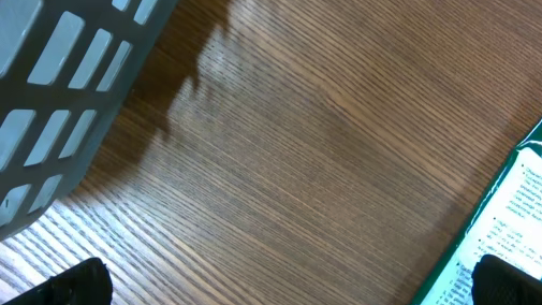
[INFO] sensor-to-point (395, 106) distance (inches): 8
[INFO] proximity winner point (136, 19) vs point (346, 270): point (136, 19)
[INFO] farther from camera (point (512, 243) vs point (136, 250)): point (136, 250)
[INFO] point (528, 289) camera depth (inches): 3
